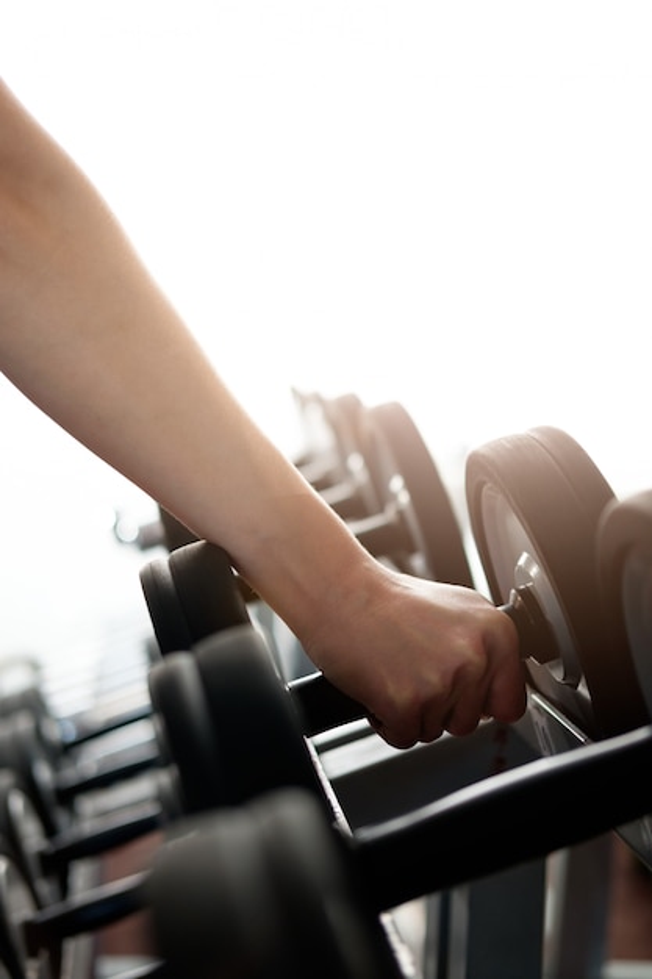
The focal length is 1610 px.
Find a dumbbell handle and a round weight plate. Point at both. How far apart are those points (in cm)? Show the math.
Dumbbell handle: pixel (347, 710), depth ≈ 88.6 cm
Round weight plate: pixel (554, 562), depth ≈ 85.4 cm
Difference across the image ≈ 13.8 cm
Depth difference = 88.6 − 85.4 = 3.2 cm
Total distance = √(difference across the image² + depth difference²) = √(13.8² + 3.2²) = 14.2 cm
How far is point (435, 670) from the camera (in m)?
0.86
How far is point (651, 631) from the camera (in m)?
0.80
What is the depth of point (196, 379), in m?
0.90
